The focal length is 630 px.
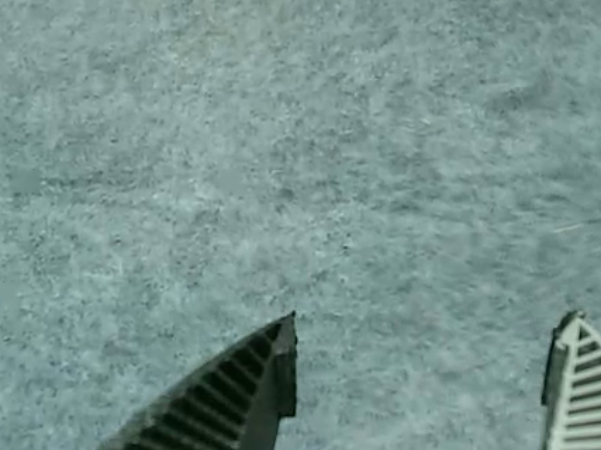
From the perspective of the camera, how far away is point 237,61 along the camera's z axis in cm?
20.2

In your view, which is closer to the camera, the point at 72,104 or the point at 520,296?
the point at 520,296

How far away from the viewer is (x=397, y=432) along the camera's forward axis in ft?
0.504

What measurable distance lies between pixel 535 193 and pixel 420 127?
3.7 cm

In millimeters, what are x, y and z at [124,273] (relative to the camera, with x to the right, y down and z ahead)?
(-50, 14, 184)

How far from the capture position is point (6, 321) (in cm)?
18.6

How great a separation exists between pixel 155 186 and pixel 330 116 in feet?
0.183

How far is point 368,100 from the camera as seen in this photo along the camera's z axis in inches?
7.38

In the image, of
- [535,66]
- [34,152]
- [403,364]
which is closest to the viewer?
[403,364]

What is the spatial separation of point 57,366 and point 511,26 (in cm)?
16.2

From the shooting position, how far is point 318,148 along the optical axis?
185 millimetres

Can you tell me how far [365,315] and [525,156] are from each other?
0.204ft

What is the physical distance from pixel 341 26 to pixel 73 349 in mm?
124

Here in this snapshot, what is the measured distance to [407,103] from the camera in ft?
0.606

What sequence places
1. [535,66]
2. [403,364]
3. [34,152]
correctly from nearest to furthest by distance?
1. [403,364]
2. [535,66]
3. [34,152]

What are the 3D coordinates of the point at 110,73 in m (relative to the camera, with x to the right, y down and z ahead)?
(-0.061, -0.049, 0.209)

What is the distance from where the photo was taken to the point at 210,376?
108 millimetres

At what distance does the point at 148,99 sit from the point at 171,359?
83 millimetres

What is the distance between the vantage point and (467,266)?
0.540ft

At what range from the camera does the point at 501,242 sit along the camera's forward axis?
165 mm

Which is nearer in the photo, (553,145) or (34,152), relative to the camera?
(553,145)

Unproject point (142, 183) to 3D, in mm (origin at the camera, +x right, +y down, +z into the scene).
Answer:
(-47, -12, 193)

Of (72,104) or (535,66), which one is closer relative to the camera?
(535,66)
